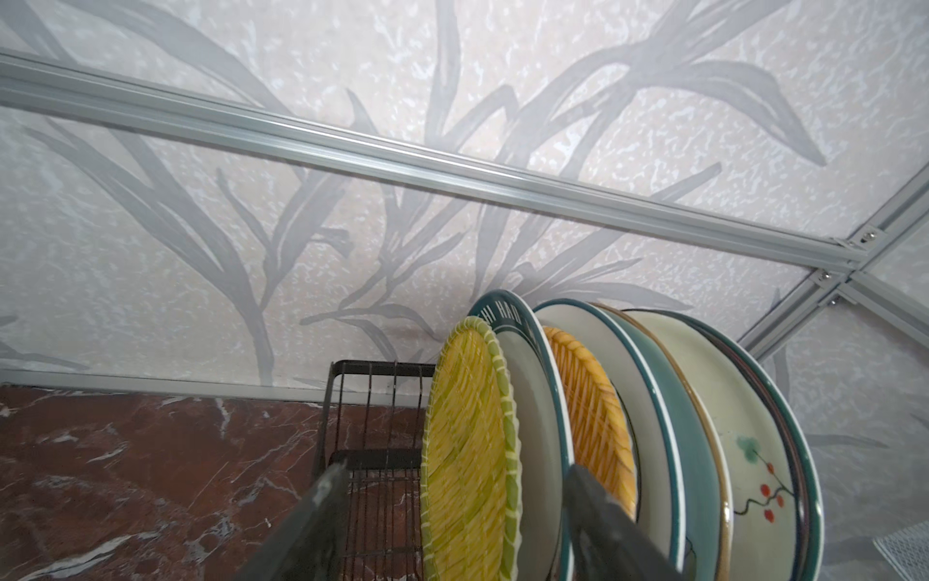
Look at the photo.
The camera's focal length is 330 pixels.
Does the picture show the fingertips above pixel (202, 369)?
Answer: No
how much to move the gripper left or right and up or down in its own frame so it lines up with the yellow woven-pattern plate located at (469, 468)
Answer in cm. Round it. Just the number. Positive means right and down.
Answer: (1, 11)
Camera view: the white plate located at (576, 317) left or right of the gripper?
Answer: right
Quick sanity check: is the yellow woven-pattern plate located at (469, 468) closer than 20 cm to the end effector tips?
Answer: Yes
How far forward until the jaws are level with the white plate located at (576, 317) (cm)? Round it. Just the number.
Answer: 13
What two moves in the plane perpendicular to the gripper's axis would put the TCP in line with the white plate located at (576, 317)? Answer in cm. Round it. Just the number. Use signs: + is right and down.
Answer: (8, 3)
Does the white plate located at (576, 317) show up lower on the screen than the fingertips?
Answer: No
